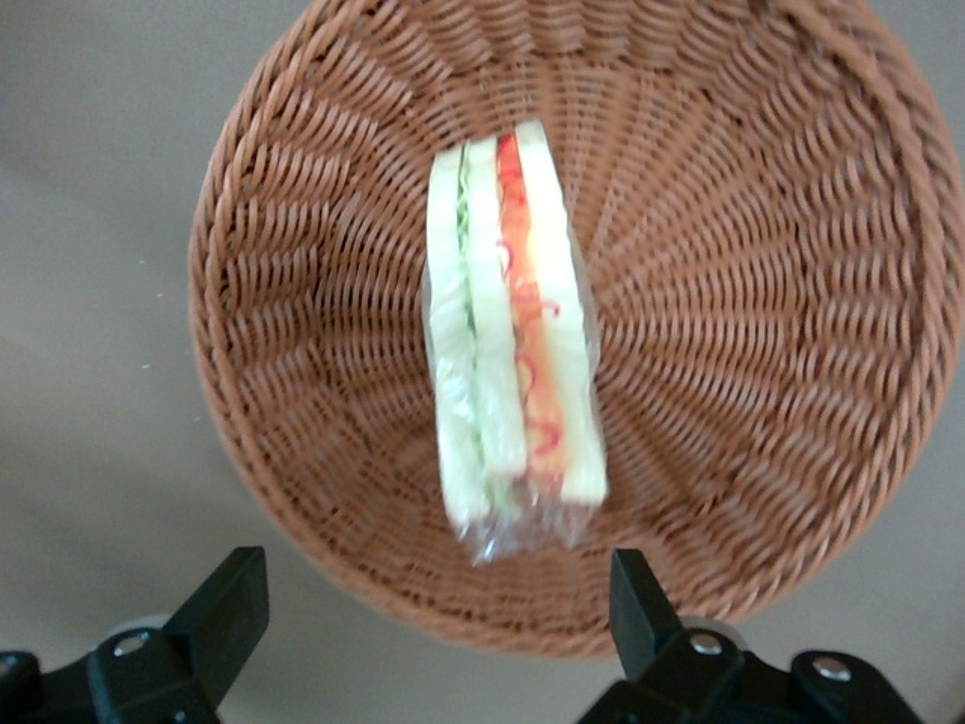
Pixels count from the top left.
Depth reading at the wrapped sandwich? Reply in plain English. Measured from the camera, the wrapped sandwich is 18.1cm away.
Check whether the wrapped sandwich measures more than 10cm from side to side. Nope
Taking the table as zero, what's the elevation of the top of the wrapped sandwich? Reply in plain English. Measured up from the table, the highest point of the wrapped sandwich is at 12.8cm.
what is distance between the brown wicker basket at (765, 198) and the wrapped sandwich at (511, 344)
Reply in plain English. The distance separating the brown wicker basket at (765, 198) and the wrapped sandwich at (511, 344) is roughly 14.4cm.
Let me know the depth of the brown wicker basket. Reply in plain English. The estimated depth of the brown wicker basket from the camera is 24.7cm.
